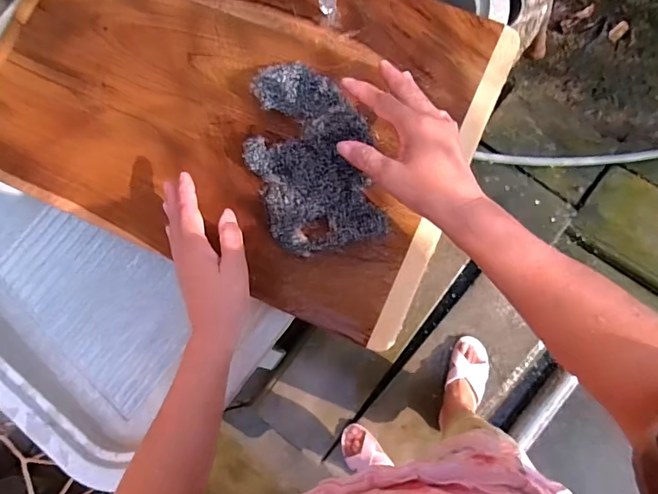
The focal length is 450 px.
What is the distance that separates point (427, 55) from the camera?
0.524 meters

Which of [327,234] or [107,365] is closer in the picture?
[327,234]

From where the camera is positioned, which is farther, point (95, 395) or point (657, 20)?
point (657, 20)

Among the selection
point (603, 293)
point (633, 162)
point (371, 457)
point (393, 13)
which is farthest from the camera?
point (633, 162)

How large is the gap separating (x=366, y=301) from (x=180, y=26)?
0.397 meters

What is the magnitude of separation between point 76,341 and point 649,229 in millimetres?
1422

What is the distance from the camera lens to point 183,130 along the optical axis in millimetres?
527

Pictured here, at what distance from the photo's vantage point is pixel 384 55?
1.729 feet

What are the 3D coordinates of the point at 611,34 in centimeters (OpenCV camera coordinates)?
(90.2, -67.7, 144.9)

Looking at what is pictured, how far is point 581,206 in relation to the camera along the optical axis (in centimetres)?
132.2

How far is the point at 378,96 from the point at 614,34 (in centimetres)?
147.3

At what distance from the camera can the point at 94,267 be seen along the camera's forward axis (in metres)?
0.619

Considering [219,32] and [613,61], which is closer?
[219,32]

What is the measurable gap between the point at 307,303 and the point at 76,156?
0.324 metres

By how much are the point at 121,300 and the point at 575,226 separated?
122.1 cm

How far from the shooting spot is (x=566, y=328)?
12.38 inches

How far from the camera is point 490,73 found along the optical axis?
514mm

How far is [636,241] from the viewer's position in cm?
127.2

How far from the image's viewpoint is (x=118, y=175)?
0.528 meters

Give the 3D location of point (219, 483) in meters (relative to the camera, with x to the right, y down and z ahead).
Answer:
(-0.306, 0.659, 1.266)

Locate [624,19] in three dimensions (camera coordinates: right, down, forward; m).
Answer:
(0.946, -0.731, 1.456)

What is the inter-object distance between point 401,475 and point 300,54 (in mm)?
451

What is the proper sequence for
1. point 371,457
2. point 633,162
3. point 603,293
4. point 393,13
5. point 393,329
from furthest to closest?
1. point 633,162
2. point 371,457
3. point 393,13
4. point 393,329
5. point 603,293
